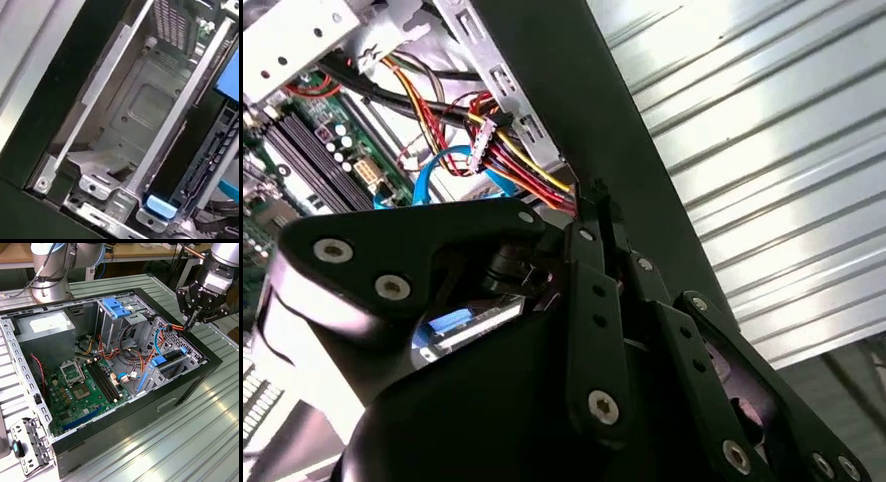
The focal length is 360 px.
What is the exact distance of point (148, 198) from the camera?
0.617 ft

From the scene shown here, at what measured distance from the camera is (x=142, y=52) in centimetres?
35.5

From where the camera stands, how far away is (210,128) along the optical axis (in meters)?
0.194

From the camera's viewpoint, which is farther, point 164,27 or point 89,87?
point 164,27

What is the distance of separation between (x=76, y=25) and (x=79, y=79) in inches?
1.03

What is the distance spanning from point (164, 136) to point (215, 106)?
0.106 feet

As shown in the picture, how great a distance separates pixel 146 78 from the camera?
353 millimetres

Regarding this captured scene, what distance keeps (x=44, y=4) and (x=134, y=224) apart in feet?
0.851

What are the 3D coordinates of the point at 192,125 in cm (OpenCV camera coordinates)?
(4.0, 0.3, 19.5)

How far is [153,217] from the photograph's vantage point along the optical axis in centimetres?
19.1

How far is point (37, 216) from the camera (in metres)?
0.185

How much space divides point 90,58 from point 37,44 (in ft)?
0.672

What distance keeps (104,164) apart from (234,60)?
110 mm

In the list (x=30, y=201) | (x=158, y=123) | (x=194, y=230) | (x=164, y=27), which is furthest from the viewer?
(x=158, y=123)

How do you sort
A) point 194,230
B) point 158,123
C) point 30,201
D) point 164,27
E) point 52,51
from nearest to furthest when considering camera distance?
point 30,201, point 194,230, point 164,27, point 158,123, point 52,51

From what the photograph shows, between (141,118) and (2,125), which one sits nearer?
(141,118)

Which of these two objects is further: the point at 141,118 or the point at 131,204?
the point at 141,118

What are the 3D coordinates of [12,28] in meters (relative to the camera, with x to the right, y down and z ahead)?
(-0.101, -0.086, 0.381)

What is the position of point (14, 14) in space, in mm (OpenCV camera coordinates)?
(-99, -100, 381)

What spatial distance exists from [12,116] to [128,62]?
0.424ft

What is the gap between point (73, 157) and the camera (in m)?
0.214

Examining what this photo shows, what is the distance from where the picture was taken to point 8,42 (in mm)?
381

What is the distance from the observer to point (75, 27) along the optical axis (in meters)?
0.187
